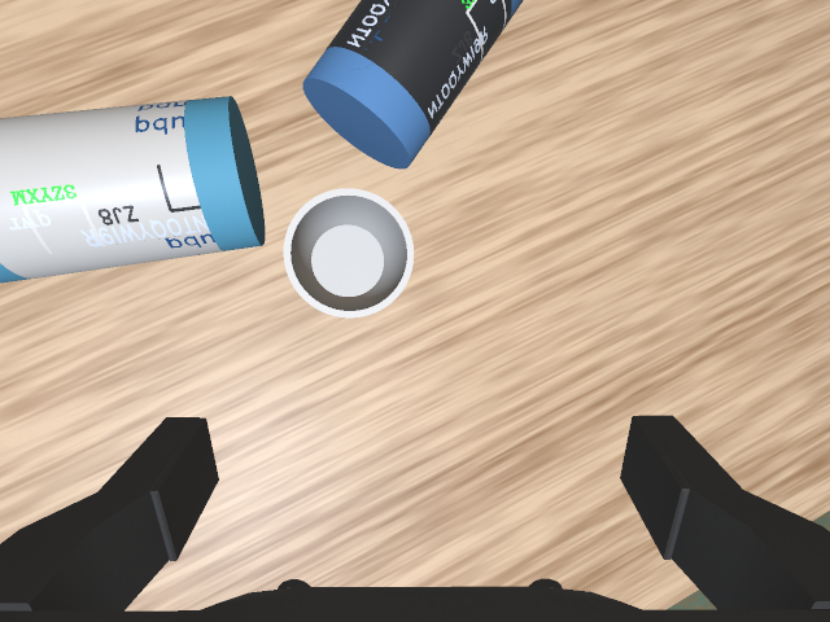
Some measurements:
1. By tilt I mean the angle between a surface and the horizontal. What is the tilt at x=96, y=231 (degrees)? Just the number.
41
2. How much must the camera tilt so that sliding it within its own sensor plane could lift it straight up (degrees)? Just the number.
81
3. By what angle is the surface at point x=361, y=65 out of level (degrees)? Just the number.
16
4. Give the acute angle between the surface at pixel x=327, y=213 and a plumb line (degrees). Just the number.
8
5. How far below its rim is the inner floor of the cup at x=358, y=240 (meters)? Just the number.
0.038
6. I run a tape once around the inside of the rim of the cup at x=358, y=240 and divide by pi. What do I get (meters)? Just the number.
0.045
